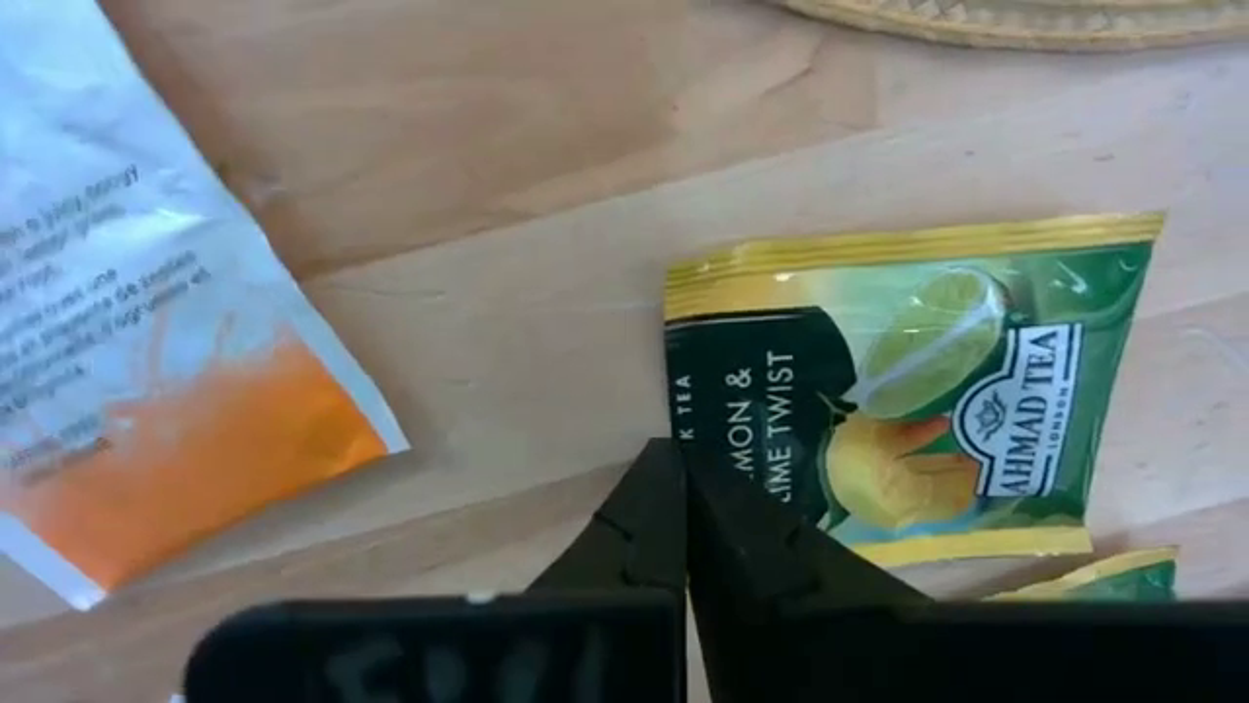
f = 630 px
For this image, determine the depth of the green-and-yellow sachet near (918, 391).
[a] 0.103 m
[b] 0.186 m
[c] 0.032 m
[d] 0.057 m
a
Give your best guess for how wide the green-and-yellow sachet near (918, 391) is.
[a] 0.042 m
[b] 0.075 m
[c] 0.023 m
b
Could you estimate how far the white-and-orange sachet near (135, 372) is from the camera?
[a] 0.763 m
[b] 0.086 m
[c] 0.369 m
[d] 0.178 m
b
